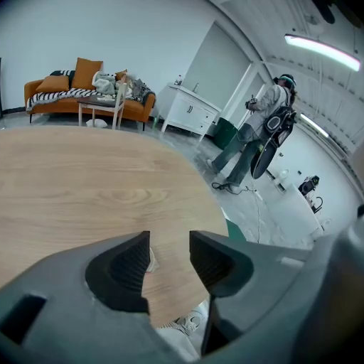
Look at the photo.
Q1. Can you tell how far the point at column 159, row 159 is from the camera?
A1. 12.5 inches.

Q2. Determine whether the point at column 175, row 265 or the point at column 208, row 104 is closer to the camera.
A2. The point at column 175, row 265.

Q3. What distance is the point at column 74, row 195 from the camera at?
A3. 5.2 inches.

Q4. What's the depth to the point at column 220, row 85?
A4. 76.1 inches.

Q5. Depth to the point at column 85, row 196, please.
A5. 5.6 inches.

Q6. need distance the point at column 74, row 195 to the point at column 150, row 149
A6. 10.0 inches.

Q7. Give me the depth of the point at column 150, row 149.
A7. 13.1 inches.

